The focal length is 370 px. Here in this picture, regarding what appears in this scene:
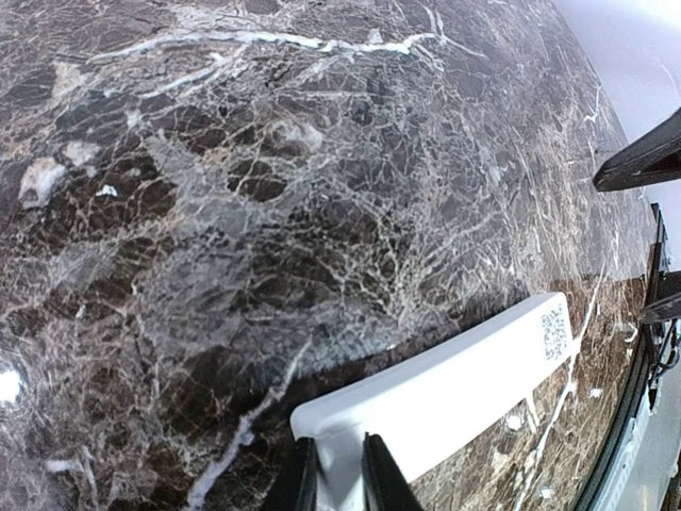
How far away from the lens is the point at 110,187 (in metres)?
0.09

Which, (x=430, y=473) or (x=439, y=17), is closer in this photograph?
(x=430, y=473)

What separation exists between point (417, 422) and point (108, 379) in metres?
0.09

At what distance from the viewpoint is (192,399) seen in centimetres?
9.5

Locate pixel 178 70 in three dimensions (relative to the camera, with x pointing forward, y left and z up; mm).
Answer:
(107, 53, 64)

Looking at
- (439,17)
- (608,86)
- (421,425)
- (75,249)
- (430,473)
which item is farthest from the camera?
(608,86)

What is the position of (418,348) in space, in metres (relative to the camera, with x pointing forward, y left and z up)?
(0.137, -0.034, -0.036)

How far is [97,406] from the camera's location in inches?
3.20

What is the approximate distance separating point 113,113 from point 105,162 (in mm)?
17

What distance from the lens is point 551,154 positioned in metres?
0.23

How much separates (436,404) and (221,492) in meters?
0.07

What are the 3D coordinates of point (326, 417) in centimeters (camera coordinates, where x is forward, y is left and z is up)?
(9.4, 0.1, -4.4)

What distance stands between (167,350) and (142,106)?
7.6cm

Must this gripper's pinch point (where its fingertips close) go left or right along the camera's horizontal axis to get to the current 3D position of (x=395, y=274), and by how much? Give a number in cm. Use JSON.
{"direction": "right", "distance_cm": 2.2}

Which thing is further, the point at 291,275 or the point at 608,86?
the point at 608,86

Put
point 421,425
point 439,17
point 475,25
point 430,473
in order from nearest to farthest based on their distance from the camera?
point 421,425 → point 430,473 → point 439,17 → point 475,25

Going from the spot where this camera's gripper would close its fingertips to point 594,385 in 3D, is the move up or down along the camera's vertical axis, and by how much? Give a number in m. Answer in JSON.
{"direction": "down", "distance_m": 0.044}

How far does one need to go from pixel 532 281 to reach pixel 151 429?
19.5cm

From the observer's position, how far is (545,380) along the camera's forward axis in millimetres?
180

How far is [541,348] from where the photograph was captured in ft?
0.47

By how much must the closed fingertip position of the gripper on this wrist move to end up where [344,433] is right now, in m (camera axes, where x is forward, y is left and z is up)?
(0.000, -0.001, 0.006)

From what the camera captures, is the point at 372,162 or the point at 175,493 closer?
the point at 175,493

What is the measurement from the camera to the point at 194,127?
108 mm

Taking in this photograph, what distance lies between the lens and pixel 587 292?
22.5cm

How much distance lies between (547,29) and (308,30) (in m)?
0.35

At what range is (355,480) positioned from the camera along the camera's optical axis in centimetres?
9.1

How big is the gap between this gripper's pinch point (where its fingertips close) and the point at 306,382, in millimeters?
27
